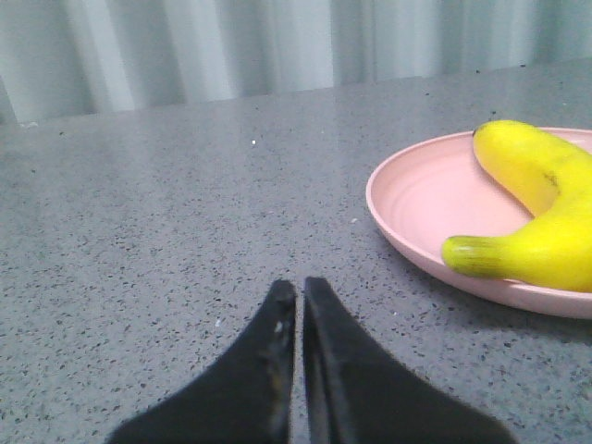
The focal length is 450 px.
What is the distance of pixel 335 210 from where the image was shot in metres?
0.32

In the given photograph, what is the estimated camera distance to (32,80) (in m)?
0.65

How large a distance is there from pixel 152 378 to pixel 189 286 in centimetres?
6.5

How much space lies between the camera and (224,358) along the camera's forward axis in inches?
2.97

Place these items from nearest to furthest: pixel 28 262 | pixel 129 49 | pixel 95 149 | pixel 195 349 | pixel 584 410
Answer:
pixel 584 410 < pixel 195 349 < pixel 28 262 < pixel 95 149 < pixel 129 49

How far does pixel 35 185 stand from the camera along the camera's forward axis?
1.371 feet

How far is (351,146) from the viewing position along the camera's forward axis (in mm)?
435

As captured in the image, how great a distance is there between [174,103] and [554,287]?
60.1 centimetres

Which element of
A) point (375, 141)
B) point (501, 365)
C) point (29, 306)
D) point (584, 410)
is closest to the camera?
point (584, 410)

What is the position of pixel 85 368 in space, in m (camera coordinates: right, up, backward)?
(-0.095, -0.074, -0.208)

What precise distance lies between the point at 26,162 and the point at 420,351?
45.1 centimetres

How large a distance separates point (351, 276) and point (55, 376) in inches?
5.92

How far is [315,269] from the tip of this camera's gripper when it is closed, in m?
0.14

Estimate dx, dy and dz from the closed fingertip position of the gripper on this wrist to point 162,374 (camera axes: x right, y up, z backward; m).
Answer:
(-0.058, -0.042, -0.085)

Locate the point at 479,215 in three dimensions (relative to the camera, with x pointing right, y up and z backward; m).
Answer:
(0.117, -0.008, -0.292)

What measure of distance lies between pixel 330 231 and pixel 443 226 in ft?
0.23

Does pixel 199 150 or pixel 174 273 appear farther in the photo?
pixel 199 150

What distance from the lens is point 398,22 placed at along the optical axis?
64.3 centimetres

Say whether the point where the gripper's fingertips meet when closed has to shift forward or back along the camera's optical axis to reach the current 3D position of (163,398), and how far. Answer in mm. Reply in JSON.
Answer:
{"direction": "forward", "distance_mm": 73}

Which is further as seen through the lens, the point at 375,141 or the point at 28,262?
the point at 375,141

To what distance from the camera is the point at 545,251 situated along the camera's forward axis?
0.18m

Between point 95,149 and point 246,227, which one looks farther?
point 95,149

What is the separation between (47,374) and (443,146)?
293 mm

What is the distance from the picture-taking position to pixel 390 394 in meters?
0.06

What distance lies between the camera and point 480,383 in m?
0.18

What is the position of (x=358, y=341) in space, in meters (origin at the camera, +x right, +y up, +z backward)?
(0.011, -0.024, -0.081)

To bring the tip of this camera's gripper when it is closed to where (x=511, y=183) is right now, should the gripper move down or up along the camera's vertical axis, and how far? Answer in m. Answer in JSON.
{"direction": "up", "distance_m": 0.045}
